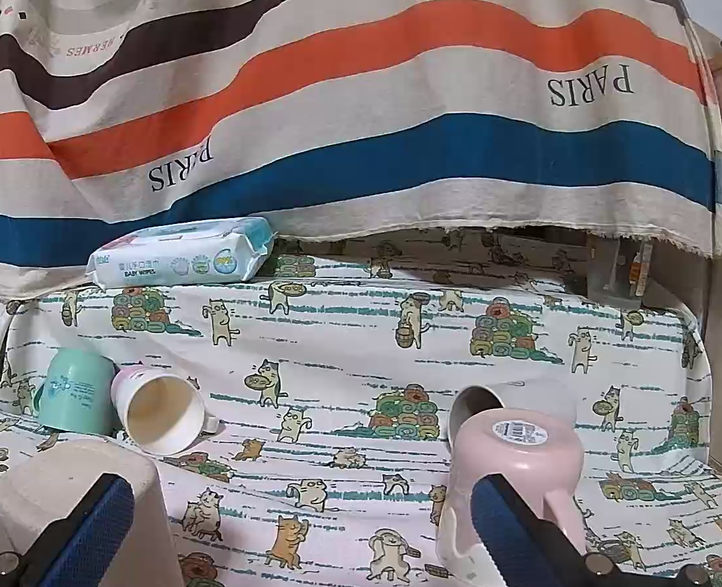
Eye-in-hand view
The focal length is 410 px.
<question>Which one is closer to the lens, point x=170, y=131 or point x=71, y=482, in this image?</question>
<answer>point x=71, y=482</answer>
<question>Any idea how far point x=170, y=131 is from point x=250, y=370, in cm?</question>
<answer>33.0</answer>
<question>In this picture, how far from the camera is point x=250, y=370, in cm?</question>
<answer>41.4</answer>
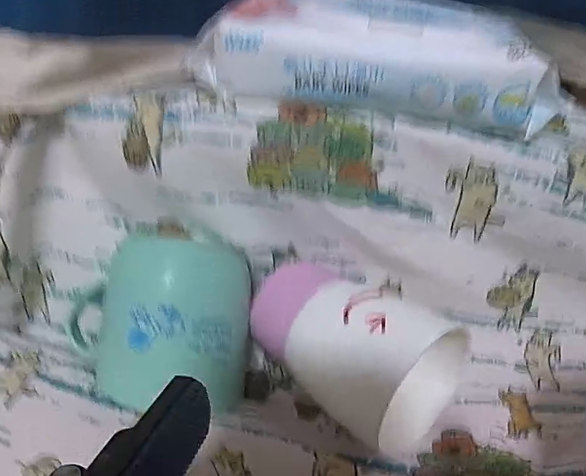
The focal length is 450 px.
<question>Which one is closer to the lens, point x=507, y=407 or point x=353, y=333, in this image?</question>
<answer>point x=353, y=333</answer>
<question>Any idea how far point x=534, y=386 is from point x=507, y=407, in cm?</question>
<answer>3.5</answer>
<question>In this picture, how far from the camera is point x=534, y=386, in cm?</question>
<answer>26.3</answer>
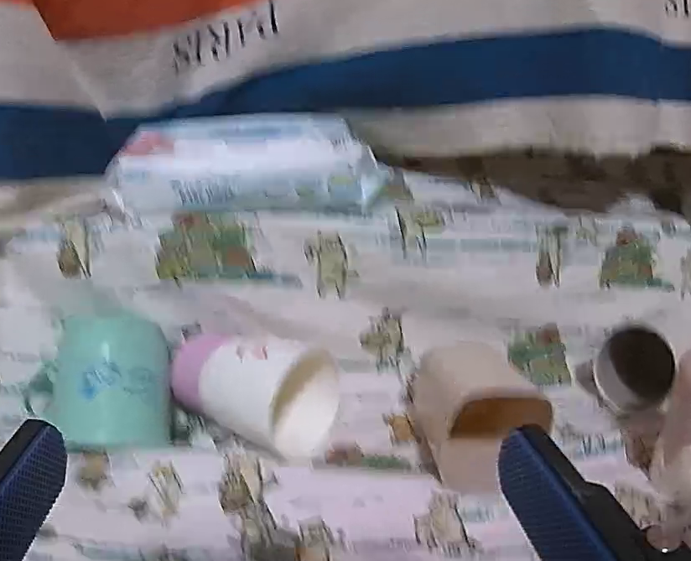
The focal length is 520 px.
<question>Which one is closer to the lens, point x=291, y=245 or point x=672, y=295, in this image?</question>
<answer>point x=291, y=245</answer>
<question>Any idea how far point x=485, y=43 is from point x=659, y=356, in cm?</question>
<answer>32.6</answer>
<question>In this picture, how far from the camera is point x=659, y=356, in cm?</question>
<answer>41.7</answer>
